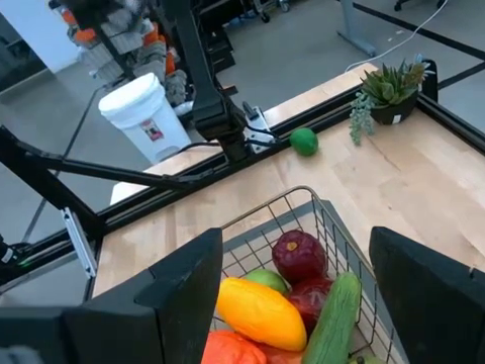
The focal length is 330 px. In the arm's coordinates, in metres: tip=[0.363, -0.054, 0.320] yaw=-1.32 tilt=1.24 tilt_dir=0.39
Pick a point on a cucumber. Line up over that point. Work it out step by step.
Cucumber: at (328, 344)
Where the gripper would land: below the picture
Gap right in the picture ~ -0.041 m
Gap up in the picture ~ 0.062 m
Picture right, in the arm's axes = (cos(yaw), sin(yaw)) = (cos(-1.32), sin(-1.32)) = (0.248, -0.969)
Picture up, in the arm's axes = (-sin(yaw), cos(yaw)) = (0.969, 0.248)
Move = gap right * picture right + gap up * picture up = -0.041 * (0.248, -0.969) + 0.062 * (0.969, 0.248) = (0.050, 0.055) m
New position = tip + move = (0.363, -0.054) + (0.050, 0.055) = (0.413, 0.001) m
Distance to move = sqrt(0.050**2 + 0.055**2) = 0.074 m
Lined up before the move (within 0.02 m)? 0.074 >= 0.02, so no
